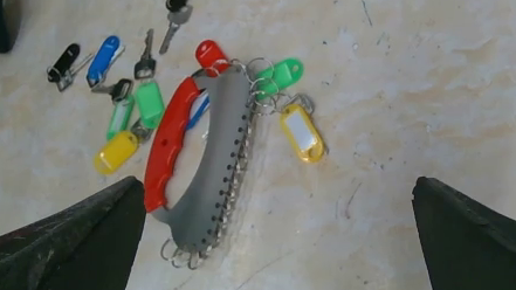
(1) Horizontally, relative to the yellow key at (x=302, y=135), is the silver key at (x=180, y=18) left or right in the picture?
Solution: Left.
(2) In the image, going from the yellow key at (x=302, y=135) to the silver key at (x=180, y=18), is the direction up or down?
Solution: Up.
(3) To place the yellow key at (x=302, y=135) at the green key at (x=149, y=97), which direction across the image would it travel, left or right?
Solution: Left.
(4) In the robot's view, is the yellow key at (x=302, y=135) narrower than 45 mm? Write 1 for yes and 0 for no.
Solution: 1
